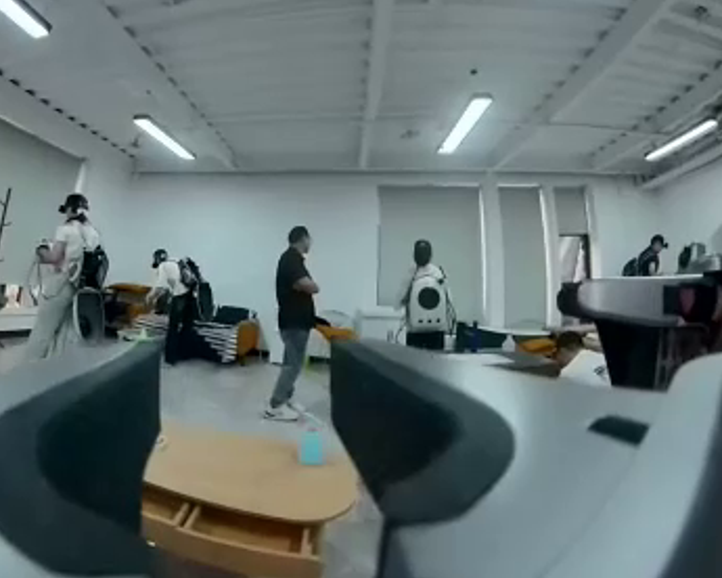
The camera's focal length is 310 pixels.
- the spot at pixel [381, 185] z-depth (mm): 4386
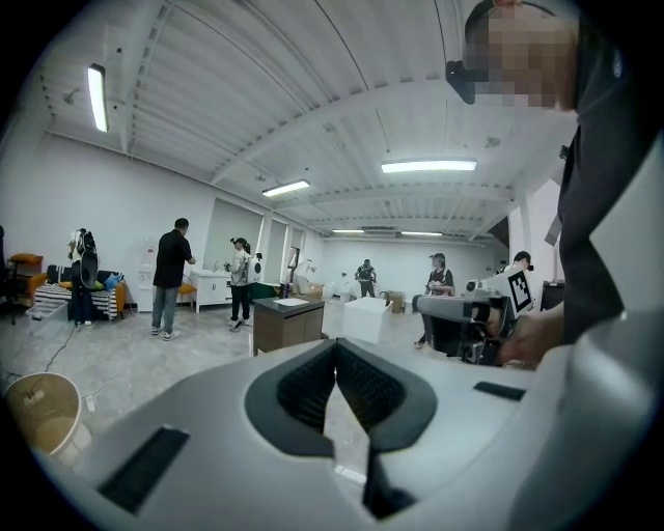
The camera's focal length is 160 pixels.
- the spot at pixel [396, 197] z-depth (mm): 2675
